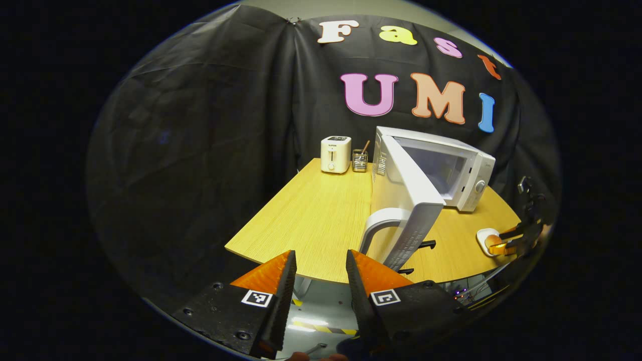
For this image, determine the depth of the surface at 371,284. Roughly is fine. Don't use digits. eight centimetres
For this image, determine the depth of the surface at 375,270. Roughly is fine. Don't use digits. ten centimetres
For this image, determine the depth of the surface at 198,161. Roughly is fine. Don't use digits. forty centimetres
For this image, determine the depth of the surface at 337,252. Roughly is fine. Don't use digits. thirty-one centimetres
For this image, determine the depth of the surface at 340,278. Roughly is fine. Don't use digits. twenty-five centimetres
